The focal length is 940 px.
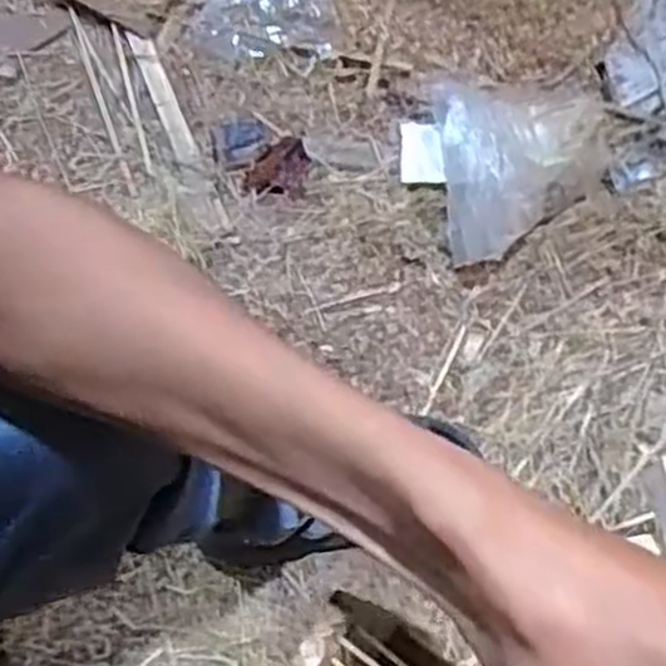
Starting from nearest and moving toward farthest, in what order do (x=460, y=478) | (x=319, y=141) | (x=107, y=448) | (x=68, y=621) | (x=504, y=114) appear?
(x=460, y=478) → (x=107, y=448) → (x=68, y=621) → (x=504, y=114) → (x=319, y=141)

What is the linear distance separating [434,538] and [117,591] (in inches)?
22.67

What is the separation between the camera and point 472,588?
0.858 ft

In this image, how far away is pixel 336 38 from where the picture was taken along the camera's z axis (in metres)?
0.977

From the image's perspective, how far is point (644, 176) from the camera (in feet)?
3.156

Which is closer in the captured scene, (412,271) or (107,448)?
(107,448)

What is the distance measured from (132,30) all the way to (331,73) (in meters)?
0.222

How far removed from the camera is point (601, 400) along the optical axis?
88.9cm

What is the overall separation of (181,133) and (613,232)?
0.445 meters

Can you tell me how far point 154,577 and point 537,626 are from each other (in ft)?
1.927

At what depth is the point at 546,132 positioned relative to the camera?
2.979 feet

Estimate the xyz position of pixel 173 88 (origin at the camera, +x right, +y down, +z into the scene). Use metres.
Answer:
(-0.168, -0.258, 0.967)

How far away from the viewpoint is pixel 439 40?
99.4 cm

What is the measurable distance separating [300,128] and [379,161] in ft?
0.306

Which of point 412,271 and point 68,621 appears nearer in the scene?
point 68,621

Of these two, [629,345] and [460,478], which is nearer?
[460,478]

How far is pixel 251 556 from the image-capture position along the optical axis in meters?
0.814

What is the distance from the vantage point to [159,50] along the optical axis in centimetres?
99.2

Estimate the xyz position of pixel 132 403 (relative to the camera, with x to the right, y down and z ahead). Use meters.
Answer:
(-0.066, 0.023, 0.306)

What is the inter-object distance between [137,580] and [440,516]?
0.576 meters

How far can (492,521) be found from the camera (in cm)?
26.0

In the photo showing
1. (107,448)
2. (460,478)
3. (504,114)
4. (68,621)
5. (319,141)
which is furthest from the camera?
(319,141)

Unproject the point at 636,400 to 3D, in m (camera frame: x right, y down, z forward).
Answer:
(0.275, 0.060, 0.890)
